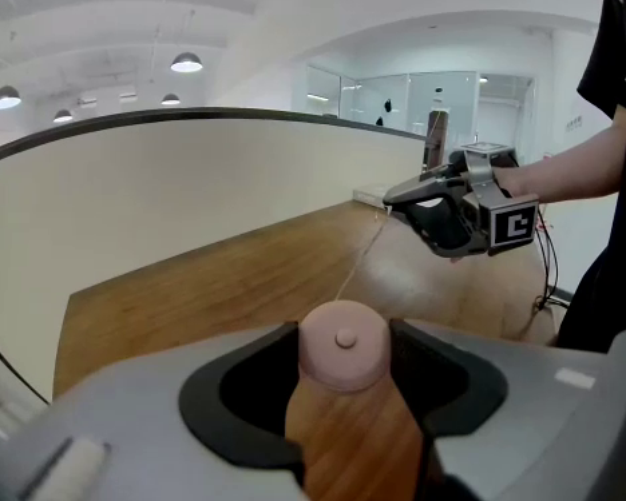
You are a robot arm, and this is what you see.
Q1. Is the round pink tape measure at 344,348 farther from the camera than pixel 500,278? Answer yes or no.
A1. no

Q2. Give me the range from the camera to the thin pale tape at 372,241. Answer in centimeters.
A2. From the viewpoint of this photo, the thin pale tape at 372,241 is 41.6 centimeters away.

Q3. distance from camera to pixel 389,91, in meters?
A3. In this image, the depth of pixel 389,91 is roughly 3.190 meters.

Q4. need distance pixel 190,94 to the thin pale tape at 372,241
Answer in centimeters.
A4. The distance of pixel 190,94 from the thin pale tape at 372,241 is about 570.5 centimeters.

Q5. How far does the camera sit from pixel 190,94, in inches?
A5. The distance between the lens and pixel 190,94 is 142.5 inches.

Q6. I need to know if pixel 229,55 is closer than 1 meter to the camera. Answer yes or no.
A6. no

